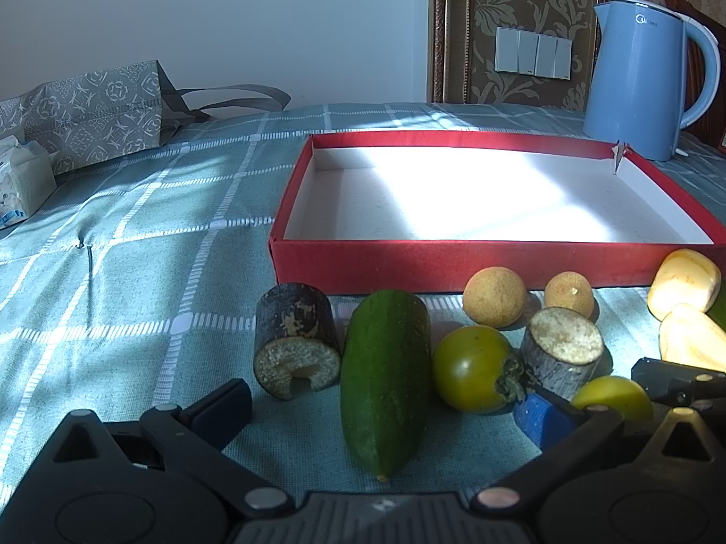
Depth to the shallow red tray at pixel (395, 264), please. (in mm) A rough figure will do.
The camera depth at the shallow red tray at pixel (395, 264) is 190 mm.
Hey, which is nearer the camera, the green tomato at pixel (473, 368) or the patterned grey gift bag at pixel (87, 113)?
Comparing the green tomato at pixel (473, 368) with the patterned grey gift bag at pixel (87, 113), the nearer to the camera is the green tomato.
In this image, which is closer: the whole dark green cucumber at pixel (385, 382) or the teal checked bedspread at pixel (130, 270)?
Checking the whole dark green cucumber at pixel (385, 382) against the teal checked bedspread at pixel (130, 270), the one with less depth is the whole dark green cucumber.
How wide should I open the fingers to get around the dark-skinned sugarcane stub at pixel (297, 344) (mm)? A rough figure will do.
Side to side, the width of the dark-skinned sugarcane stub at pixel (297, 344) is about 31 mm.
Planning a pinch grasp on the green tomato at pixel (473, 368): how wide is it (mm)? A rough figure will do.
Side to side, the width of the green tomato at pixel (473, 368) is about 25 mm.
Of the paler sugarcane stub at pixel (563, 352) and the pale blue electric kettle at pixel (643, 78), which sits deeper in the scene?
Looking at the paler sugarcane stub at pixel (563, 352) and the pale blue electric kettle at pixel (643, 78), the one further back is the pale blue electric kettle.
